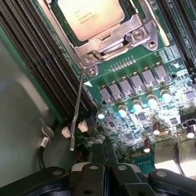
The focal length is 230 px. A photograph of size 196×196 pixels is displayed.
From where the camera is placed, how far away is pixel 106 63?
0.199m

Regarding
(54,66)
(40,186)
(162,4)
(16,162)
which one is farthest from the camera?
(54,66)

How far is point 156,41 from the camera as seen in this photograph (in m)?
0.179

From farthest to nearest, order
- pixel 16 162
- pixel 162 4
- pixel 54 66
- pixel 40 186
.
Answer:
pixel 54 66, pixel 16 162, pixel 162 4, pixel 40 186

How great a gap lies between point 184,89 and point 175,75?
0.016 m

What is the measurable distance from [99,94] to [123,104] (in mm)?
23

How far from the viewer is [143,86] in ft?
0.651

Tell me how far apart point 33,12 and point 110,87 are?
0.092 meters

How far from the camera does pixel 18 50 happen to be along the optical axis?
20.8 centimetres

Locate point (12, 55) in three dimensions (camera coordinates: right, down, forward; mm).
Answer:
(-83, -42, 214)

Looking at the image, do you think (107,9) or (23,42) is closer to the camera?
(107,9)

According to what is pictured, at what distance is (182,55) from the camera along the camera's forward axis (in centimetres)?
17.7

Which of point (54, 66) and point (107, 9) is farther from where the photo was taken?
point (54, 66)

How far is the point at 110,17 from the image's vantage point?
0.560ft

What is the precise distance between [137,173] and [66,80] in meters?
0.125

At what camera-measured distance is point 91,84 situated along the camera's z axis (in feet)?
0.695

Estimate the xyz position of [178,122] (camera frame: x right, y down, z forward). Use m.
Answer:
(0.073, 0.022, 0.211)

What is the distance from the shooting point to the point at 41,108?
0.234 m

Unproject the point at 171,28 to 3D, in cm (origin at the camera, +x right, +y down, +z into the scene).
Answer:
(5.5, -5.2, 17.0)

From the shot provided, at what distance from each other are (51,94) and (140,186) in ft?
0.499

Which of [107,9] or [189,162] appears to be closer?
[107,9]

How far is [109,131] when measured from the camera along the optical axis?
234 millimetres

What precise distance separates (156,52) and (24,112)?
0.129 m
